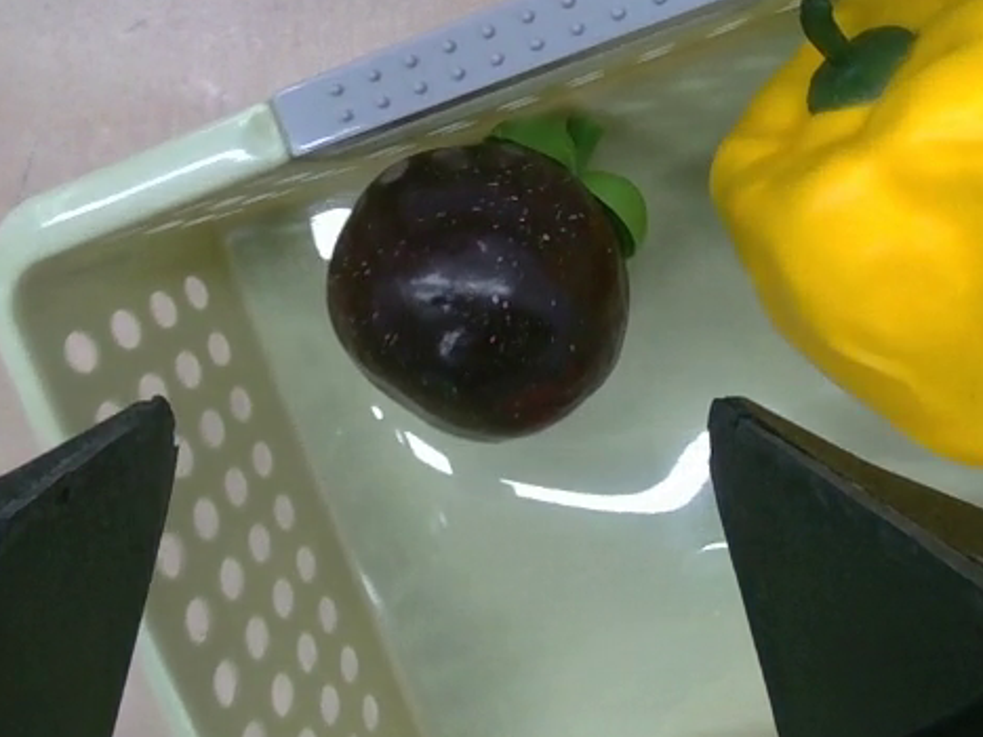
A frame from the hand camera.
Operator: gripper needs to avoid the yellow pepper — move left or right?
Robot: left
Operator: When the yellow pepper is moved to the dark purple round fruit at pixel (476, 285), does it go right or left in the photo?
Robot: left
